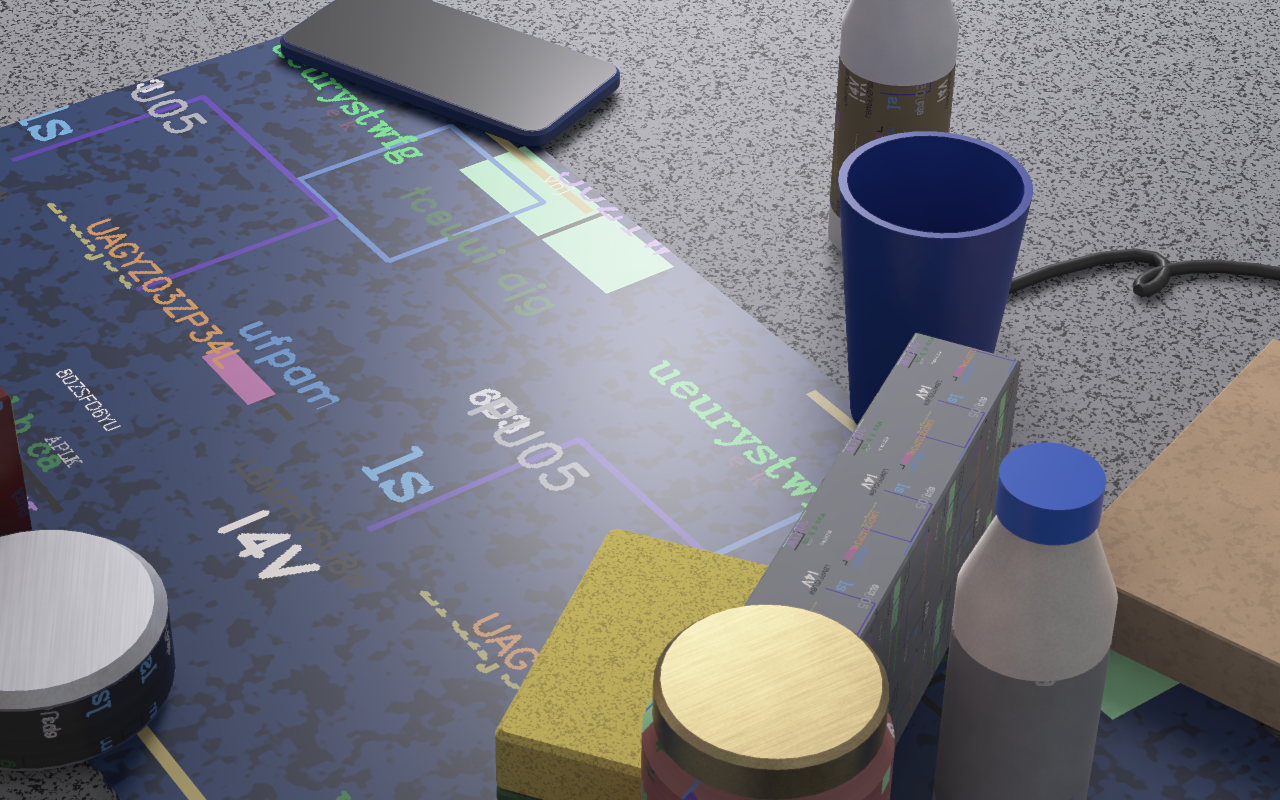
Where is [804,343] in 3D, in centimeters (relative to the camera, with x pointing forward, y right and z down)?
(106.5, 6.4, -2.2)

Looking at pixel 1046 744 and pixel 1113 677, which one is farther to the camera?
pixel 1113 677

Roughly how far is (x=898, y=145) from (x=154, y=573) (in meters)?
0.31

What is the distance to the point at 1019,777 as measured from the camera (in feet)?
2.67

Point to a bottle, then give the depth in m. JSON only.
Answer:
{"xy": [1030, 637], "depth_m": 0.782}

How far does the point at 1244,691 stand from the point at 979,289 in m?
0.17

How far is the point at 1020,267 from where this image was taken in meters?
1.11

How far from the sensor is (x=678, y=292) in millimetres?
1086

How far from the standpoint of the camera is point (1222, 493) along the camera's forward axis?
37.36 inches

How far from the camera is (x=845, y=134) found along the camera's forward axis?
3.554 feet

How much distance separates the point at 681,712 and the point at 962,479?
186mm

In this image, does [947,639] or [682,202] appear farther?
[682,202]

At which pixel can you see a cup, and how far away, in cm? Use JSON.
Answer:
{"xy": [925, 266], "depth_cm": 94.8}

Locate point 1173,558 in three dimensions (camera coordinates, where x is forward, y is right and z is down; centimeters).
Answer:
(92.2, 17.9, 5.3)

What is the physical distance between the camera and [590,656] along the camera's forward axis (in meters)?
0.88

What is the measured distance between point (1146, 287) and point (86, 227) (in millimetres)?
427

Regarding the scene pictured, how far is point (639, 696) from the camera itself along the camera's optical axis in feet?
2.82

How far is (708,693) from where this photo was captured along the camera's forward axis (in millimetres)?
728

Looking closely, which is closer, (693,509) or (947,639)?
(947,639)
